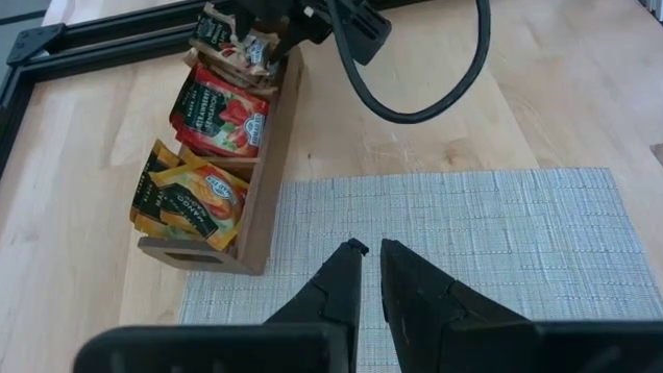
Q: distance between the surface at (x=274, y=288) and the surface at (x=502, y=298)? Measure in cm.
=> 17.4 centimeters
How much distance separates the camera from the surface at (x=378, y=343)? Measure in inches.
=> 9.5 inches
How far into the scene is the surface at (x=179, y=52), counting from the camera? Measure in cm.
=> 41.8 centimeters
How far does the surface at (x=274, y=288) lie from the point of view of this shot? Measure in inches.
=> 10.6 inches
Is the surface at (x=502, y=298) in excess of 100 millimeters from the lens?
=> Yep
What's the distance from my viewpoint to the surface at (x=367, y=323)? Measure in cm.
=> 24.9 centimeters
